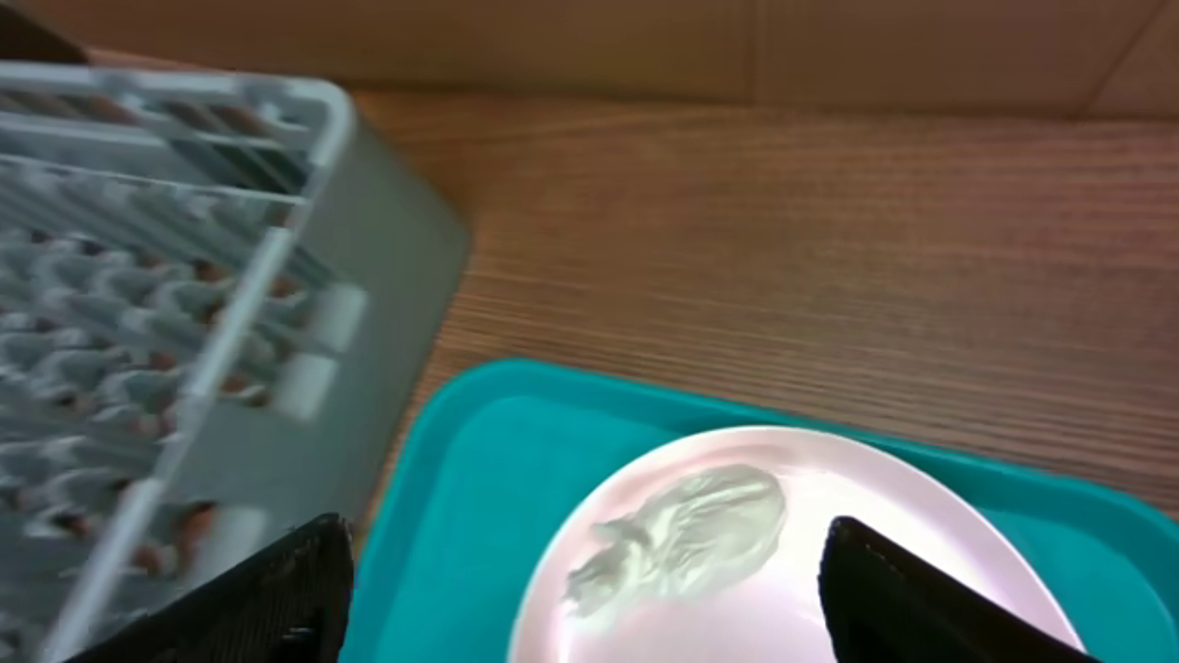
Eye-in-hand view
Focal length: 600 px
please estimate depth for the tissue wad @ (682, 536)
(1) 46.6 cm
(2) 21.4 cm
2

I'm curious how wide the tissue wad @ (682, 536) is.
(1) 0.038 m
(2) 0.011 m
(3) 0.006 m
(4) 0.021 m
1

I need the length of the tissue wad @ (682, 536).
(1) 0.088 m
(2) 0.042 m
1

